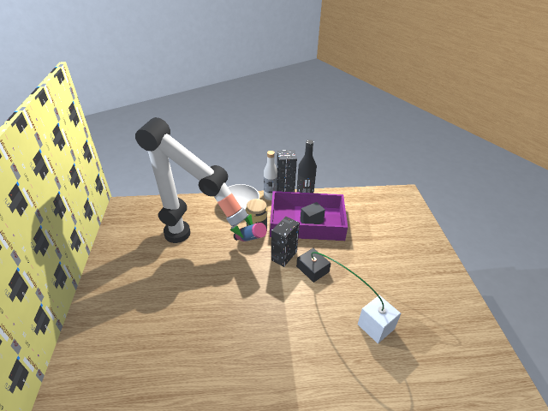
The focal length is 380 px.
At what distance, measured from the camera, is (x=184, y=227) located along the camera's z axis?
1500mm

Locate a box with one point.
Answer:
[284, 241]

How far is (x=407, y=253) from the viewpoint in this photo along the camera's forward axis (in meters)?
1.462

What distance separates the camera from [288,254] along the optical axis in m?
1.385

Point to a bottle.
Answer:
[270,176]

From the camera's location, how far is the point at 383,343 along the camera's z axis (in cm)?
117.7

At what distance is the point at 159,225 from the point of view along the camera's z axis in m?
1.555

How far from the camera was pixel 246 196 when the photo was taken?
1.686 meters

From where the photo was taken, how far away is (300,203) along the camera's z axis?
164.4cm

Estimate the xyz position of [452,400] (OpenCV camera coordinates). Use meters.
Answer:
(0.495, 0.540, 1.053)

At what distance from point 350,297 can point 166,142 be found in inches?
31.66

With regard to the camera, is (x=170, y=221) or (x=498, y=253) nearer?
(x=170, y=221)

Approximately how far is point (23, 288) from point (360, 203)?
49.86 inches

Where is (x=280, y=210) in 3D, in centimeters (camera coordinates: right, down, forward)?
(2.8, 2.0, 163.6)

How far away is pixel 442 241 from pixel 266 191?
2.452ft

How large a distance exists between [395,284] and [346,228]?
0.890 feet

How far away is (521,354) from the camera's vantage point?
199.9 cm

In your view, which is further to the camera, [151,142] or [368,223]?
[368,223]
